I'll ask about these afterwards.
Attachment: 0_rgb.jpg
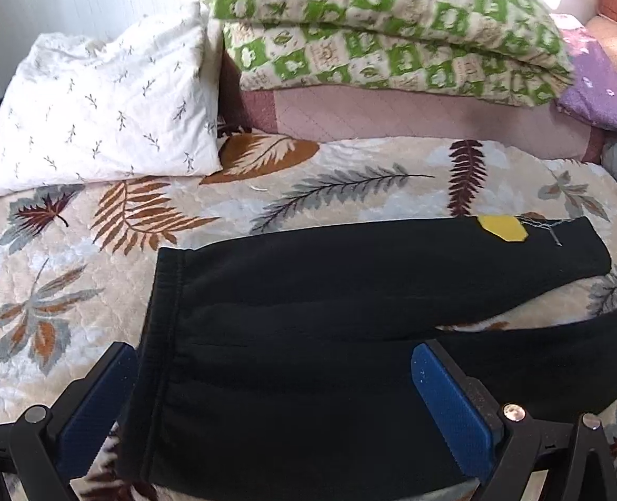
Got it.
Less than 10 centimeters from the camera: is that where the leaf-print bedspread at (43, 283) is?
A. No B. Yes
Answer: A.
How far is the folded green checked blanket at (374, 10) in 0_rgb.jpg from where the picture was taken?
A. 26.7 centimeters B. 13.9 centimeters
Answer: A.
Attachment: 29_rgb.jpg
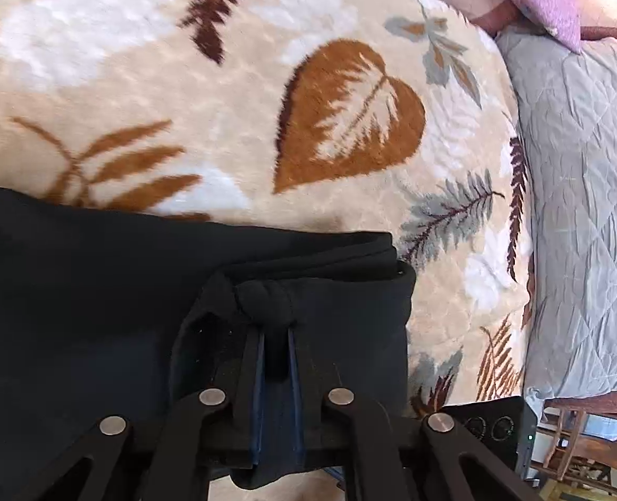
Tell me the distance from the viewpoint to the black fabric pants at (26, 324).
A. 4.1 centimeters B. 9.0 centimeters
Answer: B.
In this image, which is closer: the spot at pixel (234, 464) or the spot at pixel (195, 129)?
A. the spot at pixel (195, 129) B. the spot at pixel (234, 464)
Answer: B.
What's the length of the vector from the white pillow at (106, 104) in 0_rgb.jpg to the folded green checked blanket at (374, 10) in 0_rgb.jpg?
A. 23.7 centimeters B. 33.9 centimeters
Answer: B.
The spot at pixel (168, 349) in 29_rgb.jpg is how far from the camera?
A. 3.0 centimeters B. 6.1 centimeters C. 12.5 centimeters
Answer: C.
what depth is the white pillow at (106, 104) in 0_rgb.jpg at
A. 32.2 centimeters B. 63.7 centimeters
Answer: A.
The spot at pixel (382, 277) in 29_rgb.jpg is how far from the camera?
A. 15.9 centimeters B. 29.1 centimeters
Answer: A.
